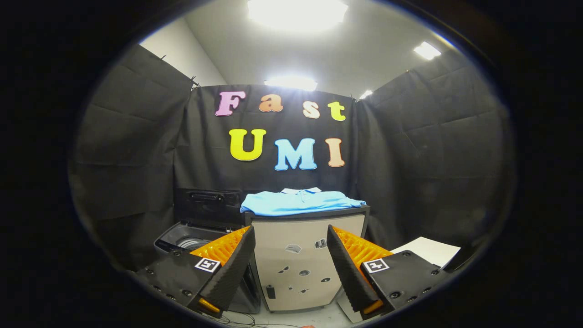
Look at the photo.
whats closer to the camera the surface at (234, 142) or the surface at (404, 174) the surface at (404, 174)
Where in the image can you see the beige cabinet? (295, 255)
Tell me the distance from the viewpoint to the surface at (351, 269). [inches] approximately 2.7 inches
